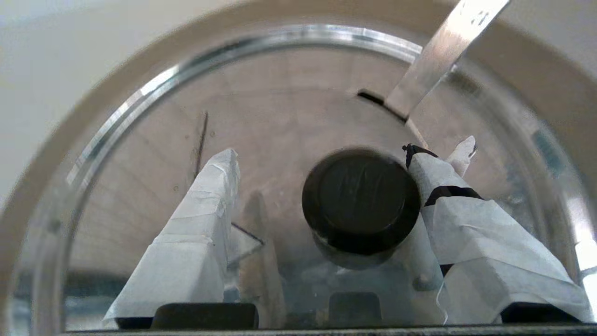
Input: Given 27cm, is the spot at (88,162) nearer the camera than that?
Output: yes
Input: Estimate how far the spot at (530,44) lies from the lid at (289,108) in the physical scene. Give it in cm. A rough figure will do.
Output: 14cm
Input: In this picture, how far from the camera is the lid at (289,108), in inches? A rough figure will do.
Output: 7in
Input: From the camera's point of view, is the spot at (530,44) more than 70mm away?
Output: yes
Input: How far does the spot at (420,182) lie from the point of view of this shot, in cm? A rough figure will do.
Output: 11cm
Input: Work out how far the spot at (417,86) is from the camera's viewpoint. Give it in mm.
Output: 149mm
